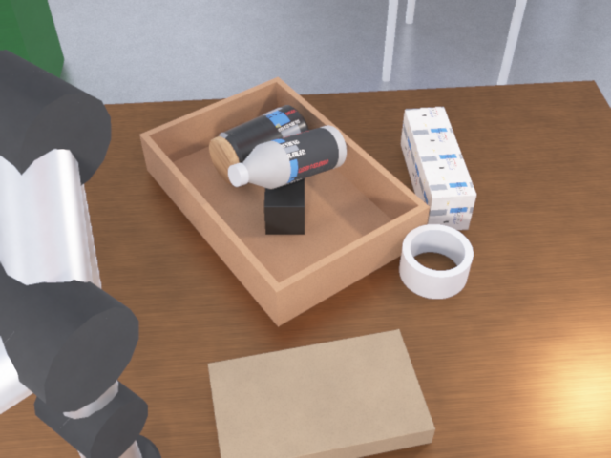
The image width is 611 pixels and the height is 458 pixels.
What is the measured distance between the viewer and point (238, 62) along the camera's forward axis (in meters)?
2.554

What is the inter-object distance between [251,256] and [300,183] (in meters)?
0.164

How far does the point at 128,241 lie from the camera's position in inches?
42.44

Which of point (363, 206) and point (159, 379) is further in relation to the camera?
point (363, 206)

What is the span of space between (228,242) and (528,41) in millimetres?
2013

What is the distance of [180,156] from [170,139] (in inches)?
1.77

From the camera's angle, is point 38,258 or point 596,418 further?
point 596,418

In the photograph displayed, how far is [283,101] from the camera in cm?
123.3

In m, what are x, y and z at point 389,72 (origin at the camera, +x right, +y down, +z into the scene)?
(0.285, -0.530, 2.452)

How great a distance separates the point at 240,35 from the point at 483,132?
1616 mm

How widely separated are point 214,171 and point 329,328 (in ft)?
1.166

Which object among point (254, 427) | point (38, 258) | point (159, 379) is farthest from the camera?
point (159, 379)

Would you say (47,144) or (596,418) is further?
(596,418)

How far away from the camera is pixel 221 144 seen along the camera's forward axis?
1101 mm

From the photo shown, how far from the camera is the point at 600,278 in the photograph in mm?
1031

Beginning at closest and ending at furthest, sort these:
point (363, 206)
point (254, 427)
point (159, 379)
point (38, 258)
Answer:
point (38, 258) → point (254, 427) → point (159, 379) → point (363, 206)

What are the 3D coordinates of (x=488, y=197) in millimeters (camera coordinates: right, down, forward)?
(287, -49, 1140)

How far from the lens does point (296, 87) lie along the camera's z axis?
245.6cm

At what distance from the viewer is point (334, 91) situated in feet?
8.011

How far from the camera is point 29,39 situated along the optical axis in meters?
2.172

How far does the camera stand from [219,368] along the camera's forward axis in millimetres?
890

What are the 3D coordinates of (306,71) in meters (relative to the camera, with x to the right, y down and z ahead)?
(0.005, -0.548, 2.519)

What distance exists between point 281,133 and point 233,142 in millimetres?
78
